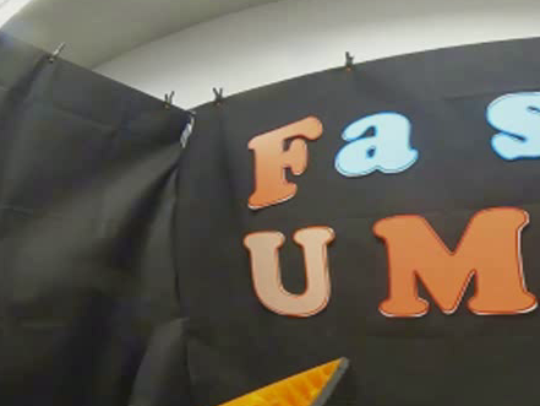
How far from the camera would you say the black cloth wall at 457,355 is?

The z-distance from the camera to the black cloth wall at 457,355 is 72.9 centimetres.

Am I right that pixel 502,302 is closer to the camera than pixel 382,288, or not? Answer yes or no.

Yes

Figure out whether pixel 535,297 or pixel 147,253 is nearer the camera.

When pixel 147,253 and pixel 535,297 are compared by distance to the camera, the closer is pixel 535,297.

